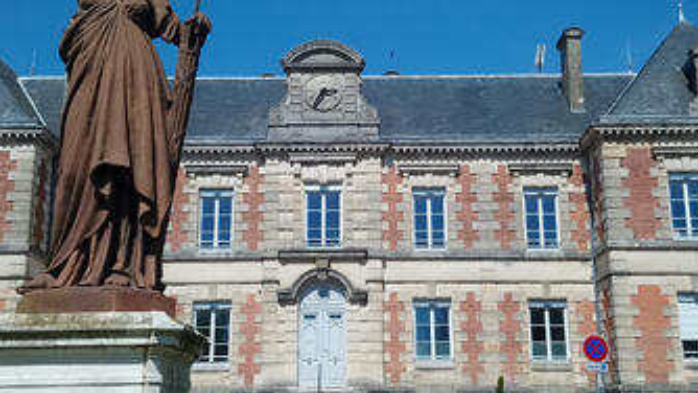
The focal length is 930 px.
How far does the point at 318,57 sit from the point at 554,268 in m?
9.52

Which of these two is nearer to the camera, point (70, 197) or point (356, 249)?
point (70, 197)

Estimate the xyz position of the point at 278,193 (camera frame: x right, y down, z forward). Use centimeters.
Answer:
(-208, -10, 2766)

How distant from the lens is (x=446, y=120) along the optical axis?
97.2 ft

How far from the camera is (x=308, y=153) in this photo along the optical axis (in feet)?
91.4

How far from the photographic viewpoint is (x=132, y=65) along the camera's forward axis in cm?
672

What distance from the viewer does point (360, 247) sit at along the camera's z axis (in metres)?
27.3

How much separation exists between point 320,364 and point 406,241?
4.39 meters

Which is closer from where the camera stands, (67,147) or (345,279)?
(67,147)

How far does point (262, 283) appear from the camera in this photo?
2726 centimetres

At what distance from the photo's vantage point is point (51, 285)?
6479 millimetres

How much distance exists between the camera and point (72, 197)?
6668 millimetres

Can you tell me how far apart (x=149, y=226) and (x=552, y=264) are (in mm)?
22194

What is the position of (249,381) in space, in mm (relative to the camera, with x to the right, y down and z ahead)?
(-2855, 5323, 26920)

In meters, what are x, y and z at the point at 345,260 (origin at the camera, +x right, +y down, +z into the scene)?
(-0.08, 1.86, 27.25)

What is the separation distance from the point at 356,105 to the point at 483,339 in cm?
798

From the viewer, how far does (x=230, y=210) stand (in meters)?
28.1

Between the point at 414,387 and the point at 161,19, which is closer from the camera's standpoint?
the point at 161,19

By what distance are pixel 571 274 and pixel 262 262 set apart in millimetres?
9160

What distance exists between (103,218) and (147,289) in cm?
60

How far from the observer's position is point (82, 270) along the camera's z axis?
21.7ft
